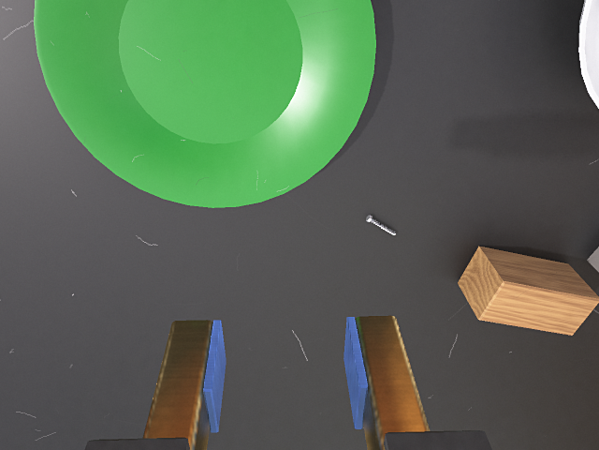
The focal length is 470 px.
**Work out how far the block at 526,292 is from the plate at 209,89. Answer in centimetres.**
26 cm.

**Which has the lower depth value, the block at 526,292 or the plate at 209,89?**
The plate.

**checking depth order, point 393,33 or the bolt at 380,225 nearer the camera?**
Point 393,33.

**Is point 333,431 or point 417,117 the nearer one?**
Point 417,117.

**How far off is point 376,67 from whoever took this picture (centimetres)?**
29 cm.

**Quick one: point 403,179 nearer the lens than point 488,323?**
Yes.

